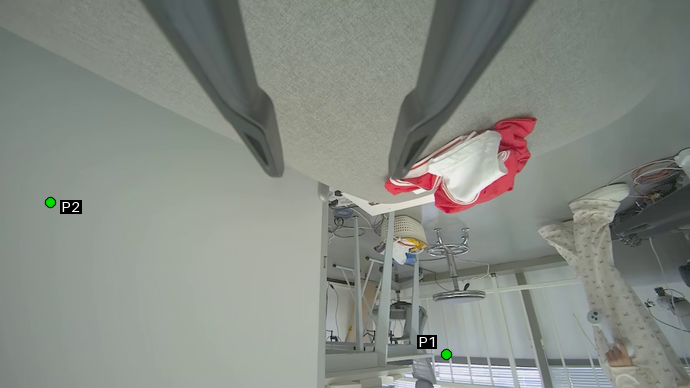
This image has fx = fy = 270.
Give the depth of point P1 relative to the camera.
2.73m
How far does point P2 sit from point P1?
3.24m
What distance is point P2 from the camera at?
0.37m
